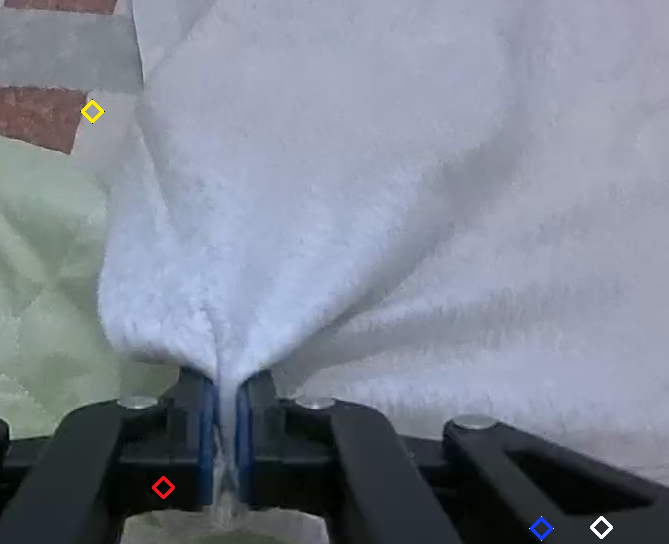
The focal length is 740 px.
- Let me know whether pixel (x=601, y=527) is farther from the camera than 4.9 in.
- no
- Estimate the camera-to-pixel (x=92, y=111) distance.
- Somewhere near 13.8 in.
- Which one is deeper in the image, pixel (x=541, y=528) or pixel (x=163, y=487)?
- Looks like pixel (x=163, y=487).
